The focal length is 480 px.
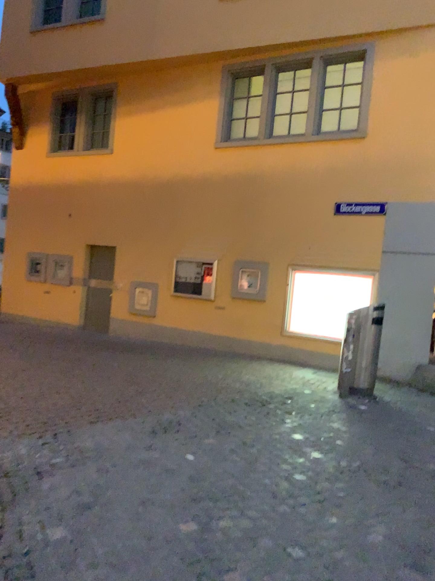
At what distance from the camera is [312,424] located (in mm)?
4719

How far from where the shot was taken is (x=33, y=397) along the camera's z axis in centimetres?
477

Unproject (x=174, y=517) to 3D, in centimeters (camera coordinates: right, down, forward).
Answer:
(-23, 129, 267)

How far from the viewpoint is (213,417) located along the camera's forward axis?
464 centimetres

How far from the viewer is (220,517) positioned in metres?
2.70

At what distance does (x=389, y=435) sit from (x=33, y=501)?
3.29m

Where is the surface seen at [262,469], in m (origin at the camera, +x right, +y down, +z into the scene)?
(0.33, 1.33, 3.47)

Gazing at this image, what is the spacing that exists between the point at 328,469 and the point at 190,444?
1.09m

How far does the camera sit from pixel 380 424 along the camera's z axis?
4.98 metres

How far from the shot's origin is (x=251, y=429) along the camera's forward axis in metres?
4.41

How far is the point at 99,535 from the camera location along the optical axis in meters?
2.43

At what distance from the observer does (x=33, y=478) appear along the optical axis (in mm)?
3014

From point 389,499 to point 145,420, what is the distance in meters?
2.18

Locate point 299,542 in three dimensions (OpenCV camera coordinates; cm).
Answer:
(43, 135, 253)

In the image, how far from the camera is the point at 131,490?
296cm
